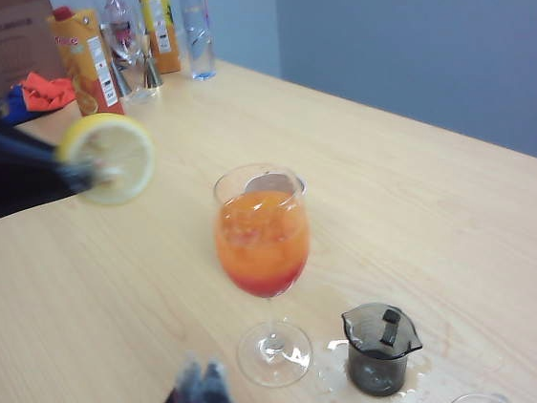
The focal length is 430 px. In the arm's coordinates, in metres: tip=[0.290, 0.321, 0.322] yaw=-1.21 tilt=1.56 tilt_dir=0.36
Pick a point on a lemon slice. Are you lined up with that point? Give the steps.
Lemon slice: pixel (110, 142)
Where the gripper would land if lowered straight down: below the picture
Error right in the picture ≈ -0.072 m
Error up in the picture ≈ 0.166 m
Picture right, in the arm's axes = (cos(yaw), sin(yaw)) = (cos(-1.21), sin(-1.21)) = (0.353, -0.936)
Picture up, in the arm's axes = (-sin(yaw), cos(yaw)) = (0.936, 0.353)
Move = error right × picture right + error up × picture up = -0.072 × (0.353, -0.936) + 0.166 × (0.936, 0.353) = (0.130, 0.126) m
New position = tip + move = (0.290, 0.321) + (0.130, 0.126) = (0.420, 0.447) m
Length of the move = √(0.130² + 0.126²) = 0.181 m
Lined up (within 0.02 m)? 0.181 ≥ 0.02, so no
